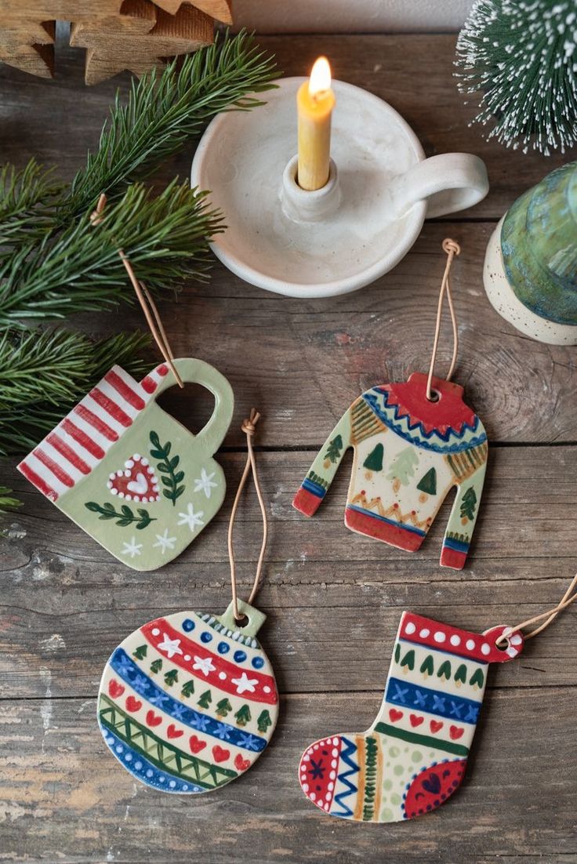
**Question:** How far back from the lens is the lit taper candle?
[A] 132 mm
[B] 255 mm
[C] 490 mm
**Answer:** C

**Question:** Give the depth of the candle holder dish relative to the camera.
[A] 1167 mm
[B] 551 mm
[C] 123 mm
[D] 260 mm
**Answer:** B

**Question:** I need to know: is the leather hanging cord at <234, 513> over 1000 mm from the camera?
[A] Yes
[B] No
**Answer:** B

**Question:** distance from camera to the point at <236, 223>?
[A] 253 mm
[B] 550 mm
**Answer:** B

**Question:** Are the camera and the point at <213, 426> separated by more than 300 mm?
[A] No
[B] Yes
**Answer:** B

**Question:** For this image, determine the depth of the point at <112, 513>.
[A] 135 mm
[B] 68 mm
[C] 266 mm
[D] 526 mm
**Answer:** D

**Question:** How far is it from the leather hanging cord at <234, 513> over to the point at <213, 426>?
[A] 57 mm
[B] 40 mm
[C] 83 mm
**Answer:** B

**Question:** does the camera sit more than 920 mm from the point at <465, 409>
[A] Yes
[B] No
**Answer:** B

